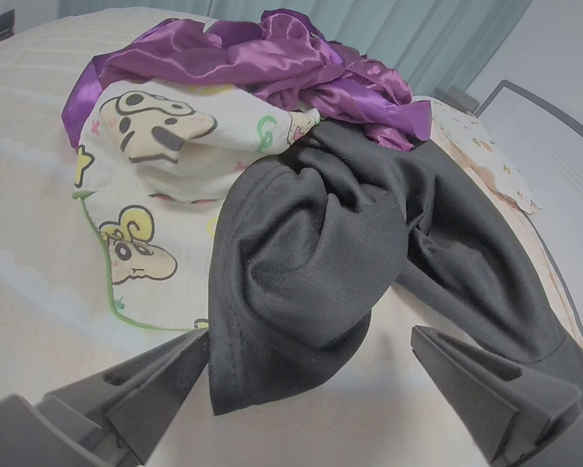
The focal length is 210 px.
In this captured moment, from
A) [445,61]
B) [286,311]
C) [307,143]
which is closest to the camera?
[286,311]

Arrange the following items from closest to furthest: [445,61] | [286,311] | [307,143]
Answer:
[286,311] → [307,143] → [445,61]

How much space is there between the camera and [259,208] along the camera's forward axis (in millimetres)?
93

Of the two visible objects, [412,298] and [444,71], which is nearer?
[412,298]

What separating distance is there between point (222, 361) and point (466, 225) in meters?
0.172

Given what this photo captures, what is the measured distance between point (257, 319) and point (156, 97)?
4.08 inches

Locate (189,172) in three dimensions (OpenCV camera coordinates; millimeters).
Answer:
(-42, -24, 81)

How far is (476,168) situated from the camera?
0.475m

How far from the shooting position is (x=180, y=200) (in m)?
0.092

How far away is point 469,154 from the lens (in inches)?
18.59

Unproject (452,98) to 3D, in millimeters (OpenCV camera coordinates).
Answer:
(986, -840, 964)

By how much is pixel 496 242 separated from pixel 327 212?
122mm

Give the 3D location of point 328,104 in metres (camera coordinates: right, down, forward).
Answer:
(0.027, -0.096, 0.144)

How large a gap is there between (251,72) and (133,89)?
0.198ft

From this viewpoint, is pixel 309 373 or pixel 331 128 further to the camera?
pixel 331 128

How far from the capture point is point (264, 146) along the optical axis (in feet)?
0.335

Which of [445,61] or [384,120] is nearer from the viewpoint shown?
[384,120]

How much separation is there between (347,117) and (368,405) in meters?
0.189

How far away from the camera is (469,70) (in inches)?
35.03

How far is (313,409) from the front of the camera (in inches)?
3.36

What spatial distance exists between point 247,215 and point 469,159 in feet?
2.214

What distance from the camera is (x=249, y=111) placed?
93mm

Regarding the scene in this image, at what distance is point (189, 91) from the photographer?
83 millimetres
